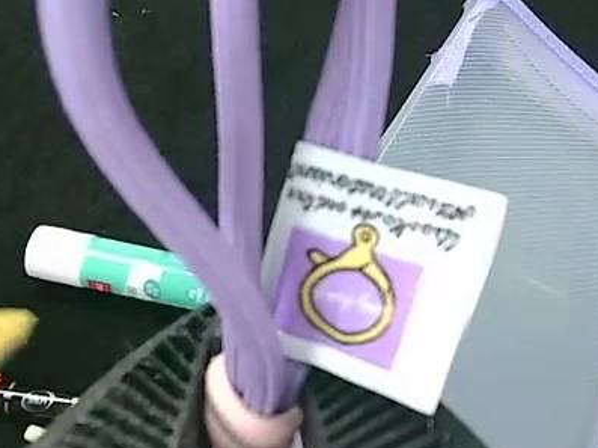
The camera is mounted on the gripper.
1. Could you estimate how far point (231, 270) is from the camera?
approximately 96 mm
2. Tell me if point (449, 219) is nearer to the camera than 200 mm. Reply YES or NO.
YES
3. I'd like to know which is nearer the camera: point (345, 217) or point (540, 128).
point (345, 217)
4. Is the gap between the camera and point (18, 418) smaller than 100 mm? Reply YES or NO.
NO
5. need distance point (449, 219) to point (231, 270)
approximately 31 mm
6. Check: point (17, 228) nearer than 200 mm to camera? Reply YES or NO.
NO
